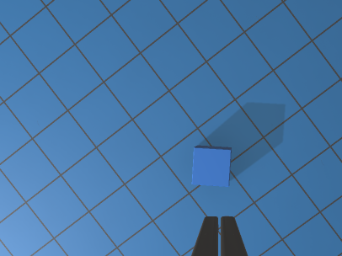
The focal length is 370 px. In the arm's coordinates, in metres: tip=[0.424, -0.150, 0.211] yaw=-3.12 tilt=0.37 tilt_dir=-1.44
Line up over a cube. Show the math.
Cube: at (211, 166)
Going straight down, the gripper lands at: (228, 163)
Offset right in the image ≈ -0.018 m
Offset up in the image ≈ -0.003 m
Image right, in the arm's axes = (cos(yaw), sin(yaw)) = (cos(-3.12), sin(-3.12)) = (-1.000, -0.022)
Image up, in the arm's axes = (-sin(yaw), cos(yaw)) = (0.022, -1.000)
Move = offset right * image right + offset up * image up = -0.018 * (-1.000, -0.022) + (-0.003) * (0.022, -1.000) = (0.018, 0.003) m
Target = tip + move = (0.424, -0.150) + (0.018, 0.003) = (0.442, -0.147) m
Length of the move = sqrt(0.018^2 + 0.003^2) = 0.018 m
Lined up already (within 0.02 m)? 0.018 < 0.02, so yes
